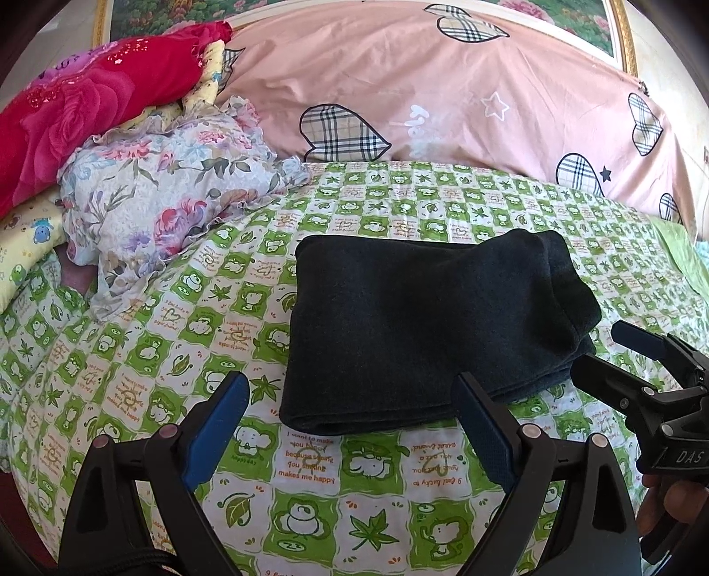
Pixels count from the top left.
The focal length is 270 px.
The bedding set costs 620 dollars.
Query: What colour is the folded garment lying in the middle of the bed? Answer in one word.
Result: Black
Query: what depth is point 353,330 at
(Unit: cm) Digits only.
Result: 16.1
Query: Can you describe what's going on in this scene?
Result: A folded piece of dark fabric lies on a bed with a patterned green and white sheet. Pillows and bedding are piled on the left, and a pink cloth with checked hearts hangs behind the bed. Dark gripper jaws reach in from the bottom and right, with someone's fingers visible at the right edge.
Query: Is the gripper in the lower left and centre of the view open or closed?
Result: The gripper is open, with its two jaws spread apart.
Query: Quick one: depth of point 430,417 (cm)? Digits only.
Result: 15.5
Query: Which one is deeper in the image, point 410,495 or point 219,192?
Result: point 219,192
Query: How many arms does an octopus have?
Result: Eight arms
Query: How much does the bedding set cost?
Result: The bedding set costs 620 dollars.
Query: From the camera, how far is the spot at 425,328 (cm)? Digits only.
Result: 16.4
